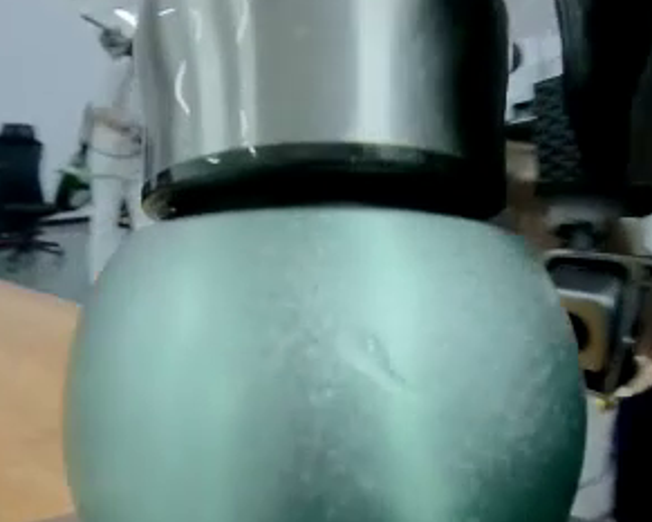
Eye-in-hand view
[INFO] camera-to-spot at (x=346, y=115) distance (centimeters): 4.5
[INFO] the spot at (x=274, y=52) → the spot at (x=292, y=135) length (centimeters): 1.4
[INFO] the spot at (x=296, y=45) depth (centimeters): 4.6
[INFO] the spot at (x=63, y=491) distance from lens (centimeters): 13.4
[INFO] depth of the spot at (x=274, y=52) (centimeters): 4.6
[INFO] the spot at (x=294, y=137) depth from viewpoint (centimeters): 4.4
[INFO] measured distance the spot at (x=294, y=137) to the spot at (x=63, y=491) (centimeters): 22.6
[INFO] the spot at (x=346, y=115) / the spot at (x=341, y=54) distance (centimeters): 1.0
